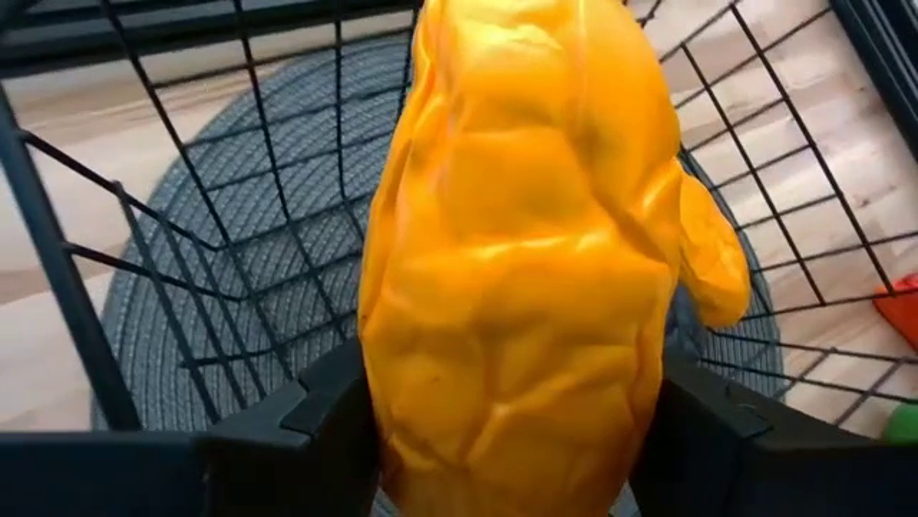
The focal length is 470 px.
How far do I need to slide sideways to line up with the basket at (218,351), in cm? Left 11.2 cm
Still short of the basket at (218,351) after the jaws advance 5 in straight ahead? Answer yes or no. No
